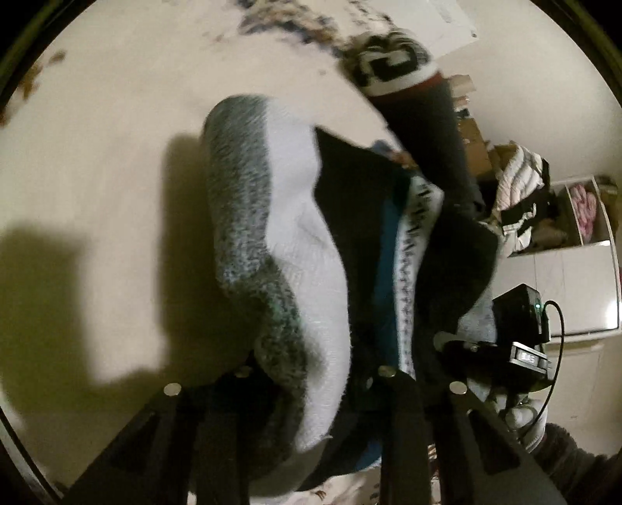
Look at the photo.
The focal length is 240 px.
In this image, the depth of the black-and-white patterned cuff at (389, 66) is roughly 19.3 centimeters.
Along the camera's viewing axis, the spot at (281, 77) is 14.6 centimeters out.
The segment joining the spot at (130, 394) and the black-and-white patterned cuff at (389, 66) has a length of 36.1 centimeters.
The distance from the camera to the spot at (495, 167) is 151.4 centimeters.
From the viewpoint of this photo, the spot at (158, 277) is 9.4 centimeters away.
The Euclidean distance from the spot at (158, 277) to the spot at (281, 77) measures 17.2 centimeters.
